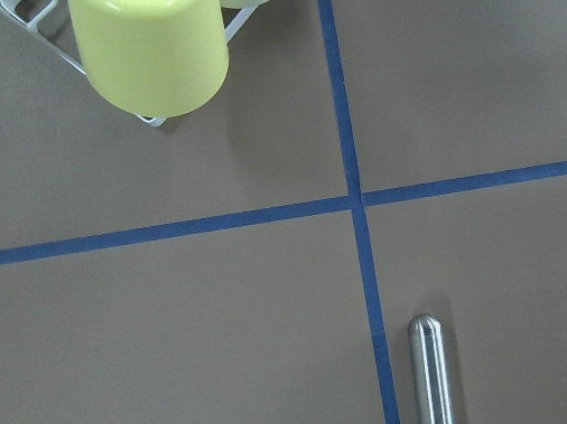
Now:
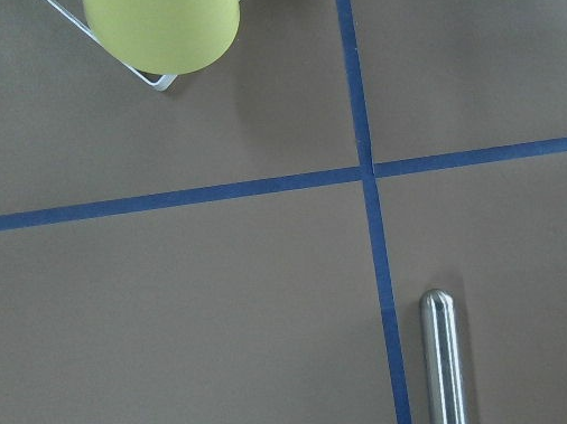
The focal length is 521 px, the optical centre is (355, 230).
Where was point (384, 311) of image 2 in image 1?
[375, 336]
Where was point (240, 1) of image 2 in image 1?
[229, 43]
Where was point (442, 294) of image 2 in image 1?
[430, 319]
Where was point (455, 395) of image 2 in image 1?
[444, 417]
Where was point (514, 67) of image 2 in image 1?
[497, 97]
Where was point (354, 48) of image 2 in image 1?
[341, 82]
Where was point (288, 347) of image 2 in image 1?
[281, 373]
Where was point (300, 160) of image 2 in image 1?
[291, 191]
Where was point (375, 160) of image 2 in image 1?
[364, 189]
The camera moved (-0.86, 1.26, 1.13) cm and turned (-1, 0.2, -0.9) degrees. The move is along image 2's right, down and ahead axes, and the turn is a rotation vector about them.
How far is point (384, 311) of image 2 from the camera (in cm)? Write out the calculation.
Match in image 1: (375, 336)
Lens distortion: small
Without the rotation = (375, 336) rotated by (1, -0.2, 0.9) degrees = (372, 327)
Parallax in y = 327 − 311 = 16 px
Pixels from centre = 327 − 230 = 97 px
Depth = (focal length × move down − pixels from centre × move ahead) ÷ parallax = (521 × 1.26 − 97 × 1.13) ÷ 16 = (656.46 − 109.61) ÷ 16 = 546.85 ÷ 16 = 34.2 cm
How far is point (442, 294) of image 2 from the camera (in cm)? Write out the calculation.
Match in image 1: (430, 319)
Lens distortion: small
Without the rotation = (430, 319) rotated by (1, -0.2, 0.9) degrees = (427, 311)
Parallax in y = 311 − 294 = 17 px
Pixels from centre = 311 − 230 = 81 px
Depth = (focal length × move down − pixels from centre × move ahead) ÷ parallax = (521 × 1.26 − 81 × 1.13) ÷ 17 = (656.46 − 91.53) ÷ 17 = 564.93 ÷ 17 = 33.2 cm
